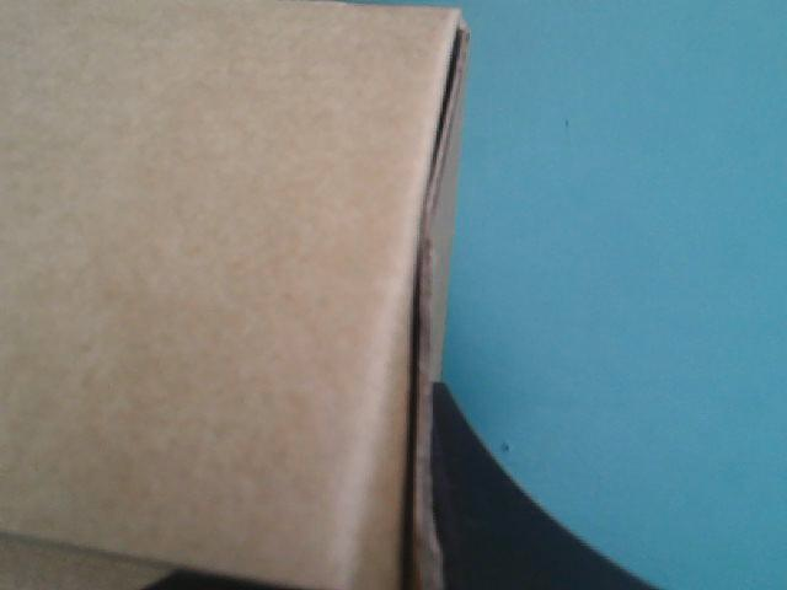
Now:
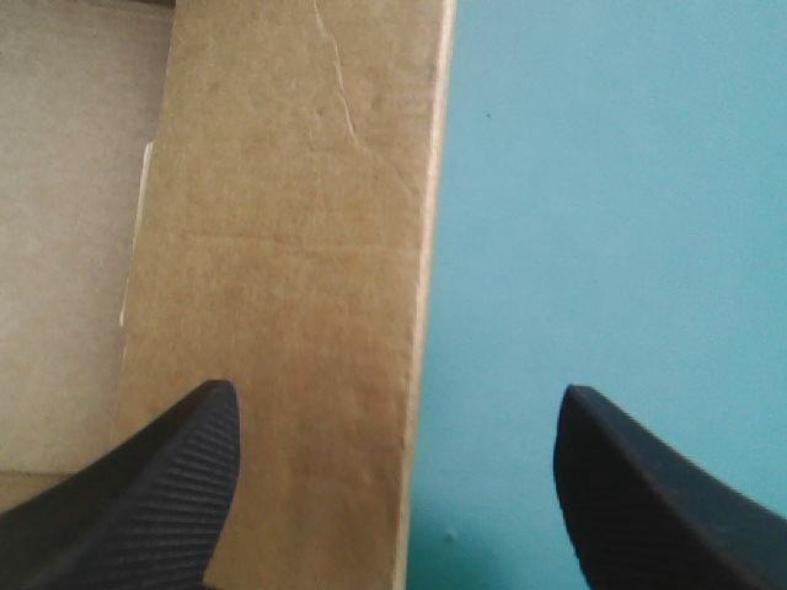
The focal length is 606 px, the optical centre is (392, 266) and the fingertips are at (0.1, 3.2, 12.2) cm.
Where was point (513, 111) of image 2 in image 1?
[588, 119]
